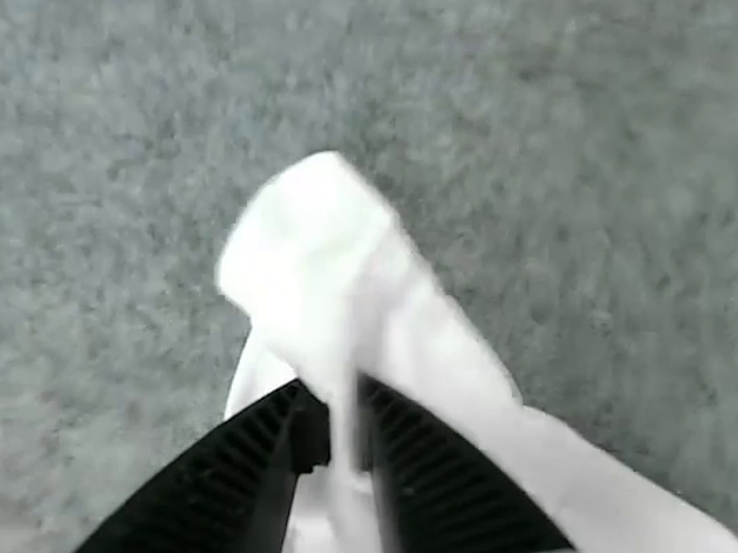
camera-to-pixel (18, 350) distance - 0.125 metres
camera-to-pixel (426, 513) distance - 0.090 metres
camera-to-pixel (548, 528) distance - 0.086 metres
